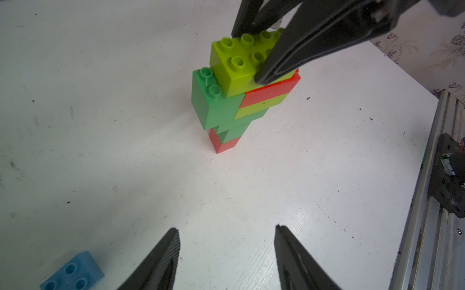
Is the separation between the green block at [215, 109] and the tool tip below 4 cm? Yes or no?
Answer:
no
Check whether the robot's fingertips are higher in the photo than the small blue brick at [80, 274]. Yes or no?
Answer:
yes
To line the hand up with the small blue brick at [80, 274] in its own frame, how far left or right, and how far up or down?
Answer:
14.0 cm left, then 8.3 cm down
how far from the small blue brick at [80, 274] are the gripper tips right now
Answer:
16.4 cm
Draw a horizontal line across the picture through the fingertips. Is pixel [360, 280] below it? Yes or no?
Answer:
yes
